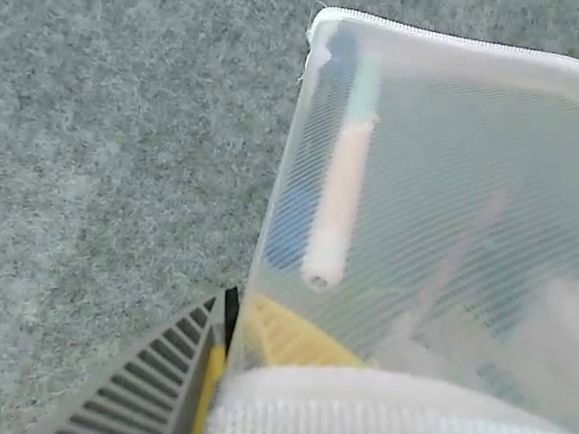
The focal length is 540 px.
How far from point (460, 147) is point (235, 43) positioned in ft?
0.352

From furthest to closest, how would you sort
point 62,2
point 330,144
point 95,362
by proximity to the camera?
1. point 95,362
2. point 62,2
3. point 330,144

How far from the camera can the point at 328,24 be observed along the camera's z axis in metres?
0.237

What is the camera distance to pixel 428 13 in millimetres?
243

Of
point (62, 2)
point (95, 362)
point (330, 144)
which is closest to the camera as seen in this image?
point (330, 144)

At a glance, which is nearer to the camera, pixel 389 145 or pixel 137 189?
pixel 389 145

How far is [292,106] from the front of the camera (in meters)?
0.237

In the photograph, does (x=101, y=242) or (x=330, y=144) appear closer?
(x=330, y=144)

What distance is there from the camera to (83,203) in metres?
0.234

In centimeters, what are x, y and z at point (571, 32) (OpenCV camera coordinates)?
(12.9, -8.4, 25.5)

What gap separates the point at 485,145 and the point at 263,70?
10.0 cm

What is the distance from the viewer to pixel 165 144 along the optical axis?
23.6 centimetres

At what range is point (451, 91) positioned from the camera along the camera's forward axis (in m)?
0.186

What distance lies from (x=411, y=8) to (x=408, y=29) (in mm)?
20

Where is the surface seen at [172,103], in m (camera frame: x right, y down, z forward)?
(-0.051, -0.049, 0.234)

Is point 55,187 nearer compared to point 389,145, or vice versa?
point 389,145

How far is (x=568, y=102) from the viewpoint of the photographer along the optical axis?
19.5 centimetres

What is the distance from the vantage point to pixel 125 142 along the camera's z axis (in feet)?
0.765

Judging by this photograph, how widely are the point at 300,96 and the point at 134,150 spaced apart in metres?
0.076

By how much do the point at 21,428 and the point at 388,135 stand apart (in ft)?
0.674

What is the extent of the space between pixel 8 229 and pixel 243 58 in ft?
0.415

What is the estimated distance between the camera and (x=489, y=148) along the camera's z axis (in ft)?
0.617

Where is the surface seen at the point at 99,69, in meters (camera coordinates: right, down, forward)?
(-0.081, -0.063, 0.226)
